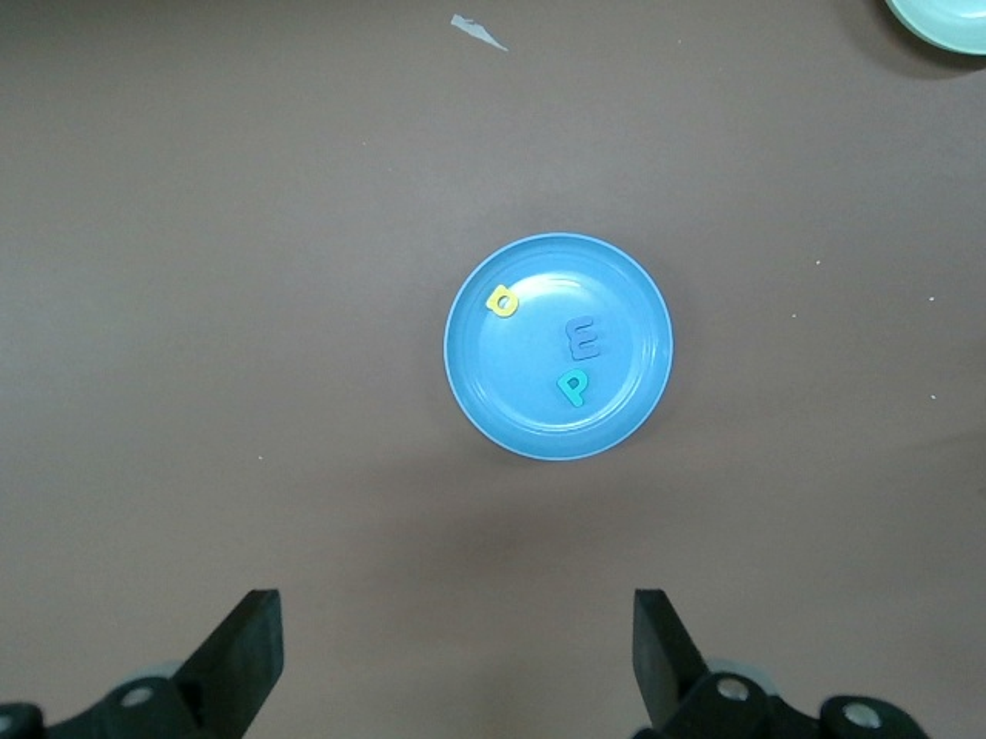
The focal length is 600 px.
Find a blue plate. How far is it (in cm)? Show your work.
Pixel: (560, 324)
Endpoints: (444, 347), (672, 347)
Span in pixels = 672 − 444 = 228 px
Real span ≈ 19.8 cm
Distance = focal length × real span / span in pixels = 600 × 19.8 / 228 = 52.1 cm
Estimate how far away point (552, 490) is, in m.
0.556
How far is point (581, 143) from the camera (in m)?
0.521
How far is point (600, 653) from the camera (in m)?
0.572
